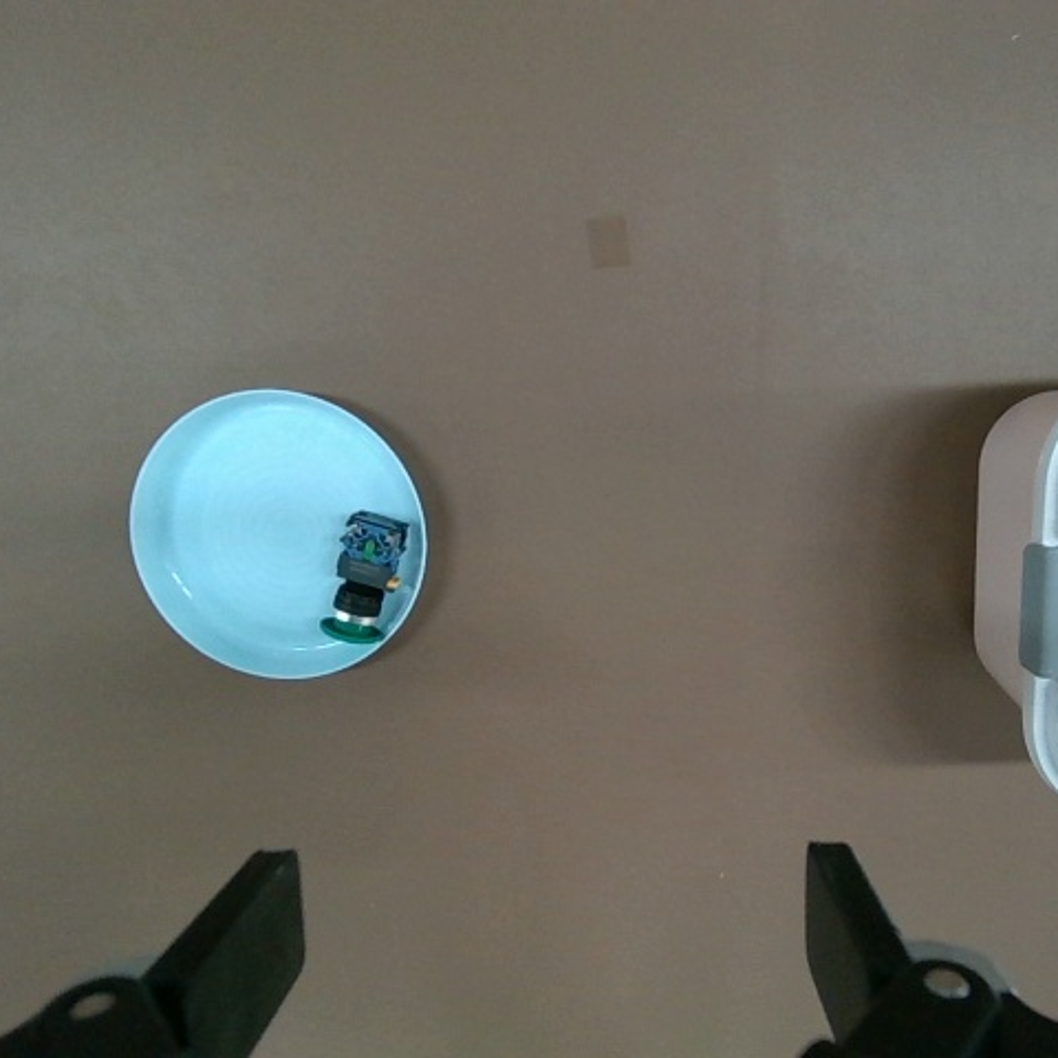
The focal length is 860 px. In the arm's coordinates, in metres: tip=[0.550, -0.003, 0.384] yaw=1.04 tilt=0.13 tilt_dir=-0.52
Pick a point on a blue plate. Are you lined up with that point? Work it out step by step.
Blue plate: pixel (250, 486)
Where the gripper would land: (596, 505)
Offset right in the image ≈ -0.221 m
Offset up in the image ≈ 0.017 m
Image right, in the arm's axes = (cos(yaw), sin(yaw)) = (cos(1.04), sin(1.04)) = (0.506, 0.862)
Image up, in the arm's axes = (-sin(yaw), cos(yaw)) = (-0.862, 0.506)
Move = offset right × image right + offset up × image up = -0.221 × (0.506, 0.862) + 0.017 × (-0.862, 0.506) = (-0.126, -0.182) m
New position = tip + move = (0.550, -0.003) + (-0.126, -0.182) = (0.424, -0.185) m
Length of the move = √((-0.126)² + (-0.182)²) = 0.221 m
Lined up (within 0.02 m)? 0.221 ≥ 0.02, so no
